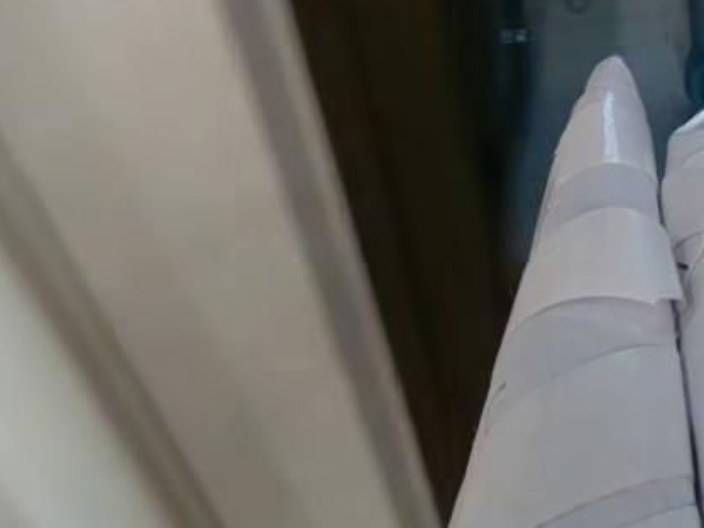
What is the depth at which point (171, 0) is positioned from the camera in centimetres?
63.8

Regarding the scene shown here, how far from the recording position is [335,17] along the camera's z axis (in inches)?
27.89

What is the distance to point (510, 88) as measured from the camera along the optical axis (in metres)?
0.771

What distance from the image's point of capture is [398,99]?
755mm

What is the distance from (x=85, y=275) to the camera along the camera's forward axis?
79.7cm

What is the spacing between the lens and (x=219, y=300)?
813 millimetres

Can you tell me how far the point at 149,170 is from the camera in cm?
74.5

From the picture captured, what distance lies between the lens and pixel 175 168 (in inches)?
28.86
